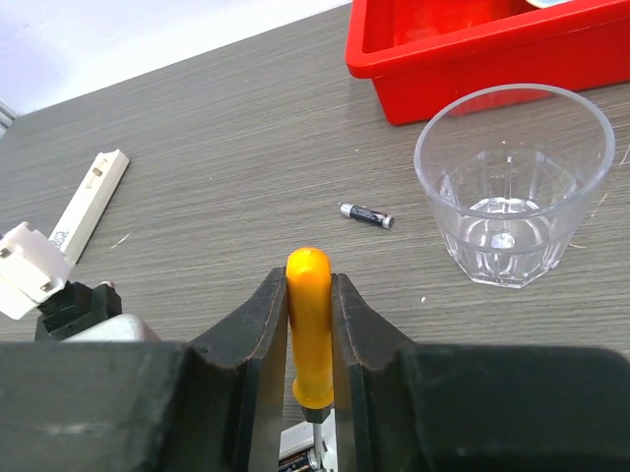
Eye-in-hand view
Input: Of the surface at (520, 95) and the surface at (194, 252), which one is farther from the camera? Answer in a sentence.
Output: Between the surface at (520, 95) and the surface at (194, 252), the one that lies farther from the camera is the surface at (194, 252).
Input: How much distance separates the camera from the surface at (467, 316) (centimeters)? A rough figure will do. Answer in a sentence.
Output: The surface at (467, 316) appears at a camera distance of 23 cm.
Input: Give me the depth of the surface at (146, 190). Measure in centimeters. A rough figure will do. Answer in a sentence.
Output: The camera sees the surface at (146, 190) at a depth of 42 cm.
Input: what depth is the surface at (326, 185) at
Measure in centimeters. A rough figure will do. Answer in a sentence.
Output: Measured from the camera, the surface at (326, 185) is 33 cm away.
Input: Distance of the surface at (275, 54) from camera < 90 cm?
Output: yes
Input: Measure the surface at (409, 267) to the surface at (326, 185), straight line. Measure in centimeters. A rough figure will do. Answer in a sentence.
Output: The actual distance between the surface at (409, 267) and the surface at (326, 185) is close to 11 cm.
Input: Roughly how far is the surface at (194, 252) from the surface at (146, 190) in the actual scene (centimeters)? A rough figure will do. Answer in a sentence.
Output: distance from the surface at (194, 252) to the surface at (146, 190) is roughly 13 cm
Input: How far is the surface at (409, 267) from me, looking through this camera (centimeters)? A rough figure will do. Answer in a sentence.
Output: Relative to the camera, the surface at (409, 267) sits at a depth of 26 cm.
